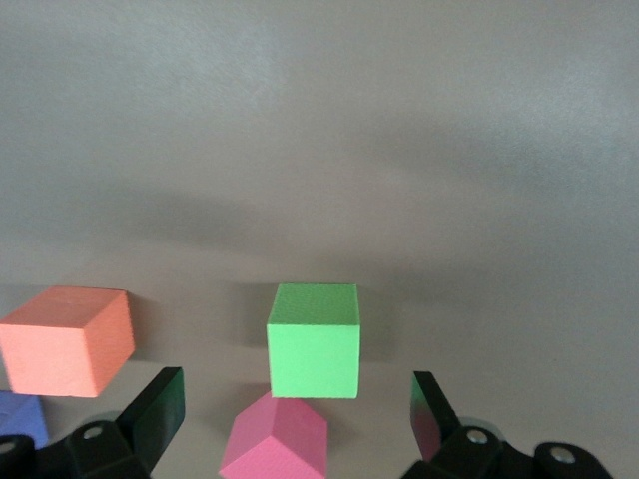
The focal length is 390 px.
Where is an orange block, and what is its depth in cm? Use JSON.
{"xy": [68, 339], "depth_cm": 26.4}
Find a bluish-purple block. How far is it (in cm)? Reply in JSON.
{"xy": [20, 419], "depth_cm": 34.3}
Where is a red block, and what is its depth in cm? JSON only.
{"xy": [275, 440], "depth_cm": 28.9}
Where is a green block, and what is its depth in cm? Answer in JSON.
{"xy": [314, 339], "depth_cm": 25.2}
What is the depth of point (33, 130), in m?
0.273
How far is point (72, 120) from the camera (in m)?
0.270
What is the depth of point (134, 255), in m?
0.305
